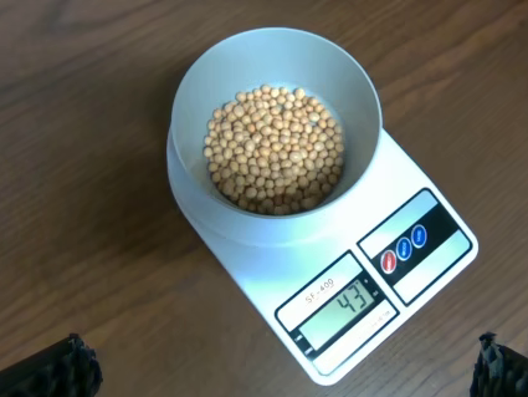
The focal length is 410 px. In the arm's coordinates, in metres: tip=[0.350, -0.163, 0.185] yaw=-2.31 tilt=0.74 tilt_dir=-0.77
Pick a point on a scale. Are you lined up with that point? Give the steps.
Scale: pixel (339, 268)
Going straight down, the gripper lands at: (278, 350)
Offset right in the image: about 0.041 m
Offset up in the image: about 0.053 m
Image right, in the arm's axes = (cos(yaw), sin(yaw)) = (cos(-2.31), sin(-2.31)) = (-0.674, -0.739)
Image up, in the arm's axes = (-sin(yaw), cos(yaw)) = (0.739, -0.674)
Move = offset right * image right + offset up * image up = 0.041 * (-0.674, -0.739) + 0.053 * (0.739, -0.674) = (0.012, -0.066) m
Goal = tip + move = (0.350, -0.163) + (0.012, -0.066) = (0.362, -0.229) m
Length of the move = sqrt(0.012^2 + (-0.066)^2) = 0.067 m
Lined up (within 0.02 m)? 0.067 >= 0.02, so no
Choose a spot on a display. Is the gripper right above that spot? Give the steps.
Display: pixel (353, 300)
Going straight down, the gripper lands at: (278, 350)
Offset right in the image: about 0.050 m
Offset up in the image: about 0.032 m
Image right, in the arm's axes = (cos(yaw), sin(yaw)) = (cos(-2.31), sin(-2.31)) = (-0.674, -0.739)
Image up, in the arm's axes = (-sin(yaw), cos(yaw)) = (0.739, -0.674)
Move = offset right * image right + offset up * image up = 0.050 * (-0.674, -0.739) + 0.032 * (0.739, -0.674) = (-0.010, -0.059) m
Goal = tip + move = (0.350, -0.163) + (-0.010, -0.059) = (0.340, -0.222) m
Length of the move = sqrt((-0.010)^2 + (-0.059)^2) = 0.060 m
Lined up (within 0.02 m)? 0.060 >= 0.02, so no
